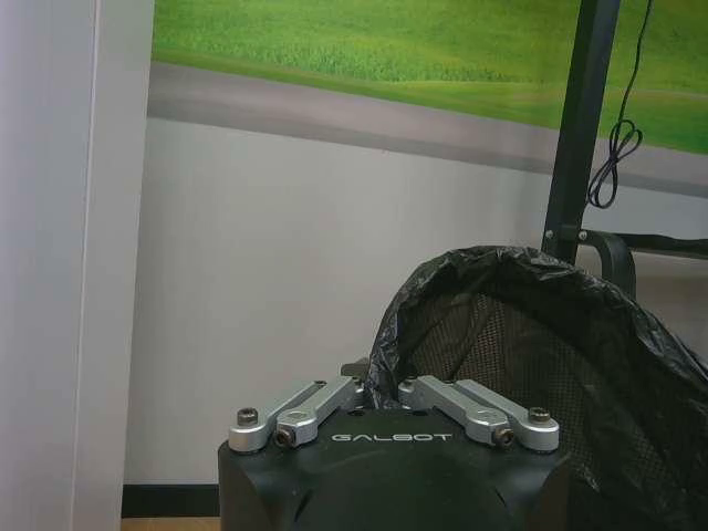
### What's the camera's distance to point [658, 493]?
The depth is 25.9 centimetres.

### What's the camera's distance to point [14, 145]?
The depth is 35.8 centimetres.

### What's the camera's distance to point [277, 381]?
The depth is 78.1 centimetres.

### What's the camera's distance to point [466, 368]?
The depth is 28.3 centimetres.

### What's the camera's distance to point [117, 103]?
The depth is 41.2 centimetres.

### What's the camera's distance to point [293, 373]?
The depth is 78.4 centimetres.

### Report the depth value at point [680, 446].
It's 25.3 centimetres away.

### How far apart, point to point, are point [277, 381] and point [117, 103]?
They're about 52.0 centimetres apart.

